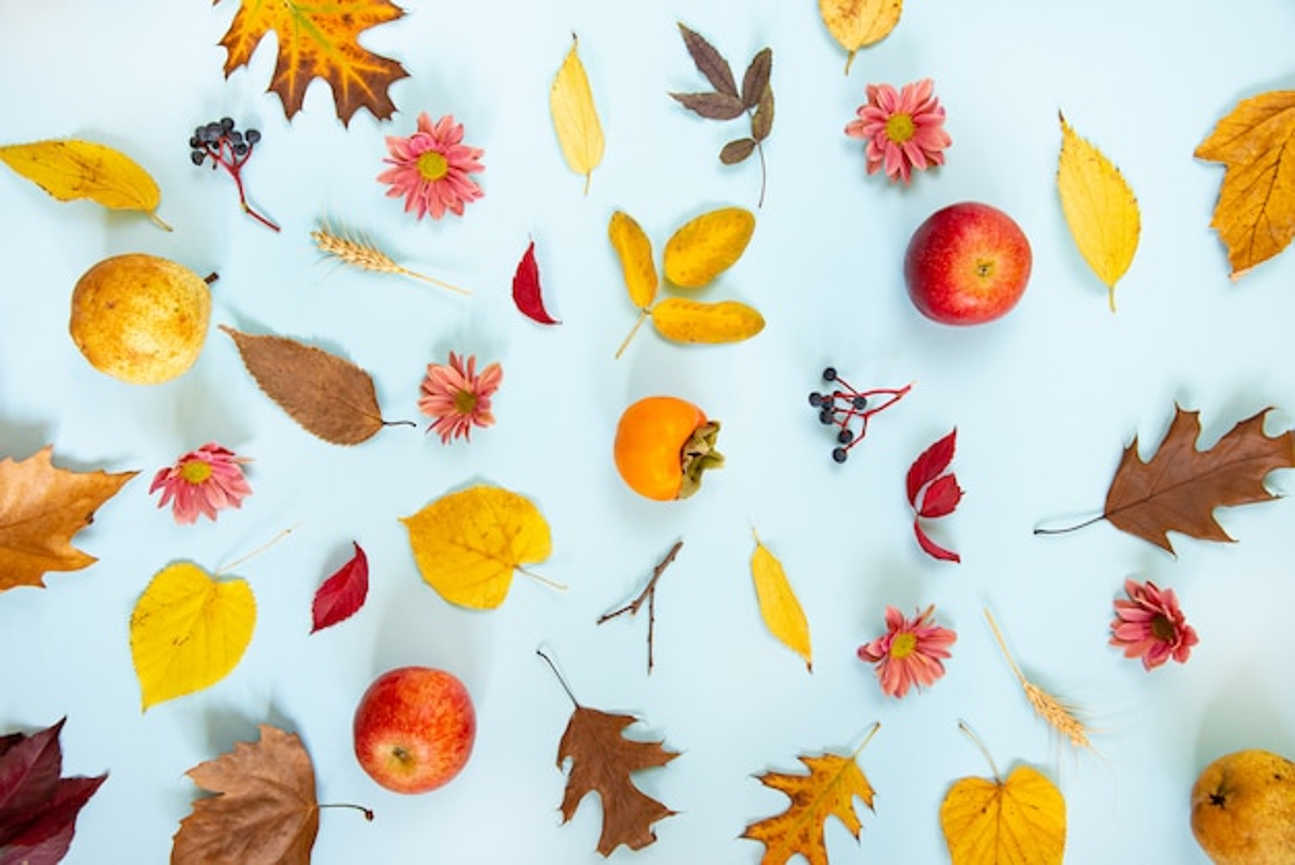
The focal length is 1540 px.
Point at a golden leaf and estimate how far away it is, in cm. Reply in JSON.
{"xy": [1097, 210], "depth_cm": 82.8}
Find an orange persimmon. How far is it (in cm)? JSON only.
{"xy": [665, 448], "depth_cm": 79.0}
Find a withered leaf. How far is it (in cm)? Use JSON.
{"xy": [313, 388], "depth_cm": 82.0}
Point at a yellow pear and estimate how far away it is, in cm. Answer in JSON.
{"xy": [141, 317], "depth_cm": 78.5}
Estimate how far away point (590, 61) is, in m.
0.837
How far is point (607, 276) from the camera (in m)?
0.835
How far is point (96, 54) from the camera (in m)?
0.836
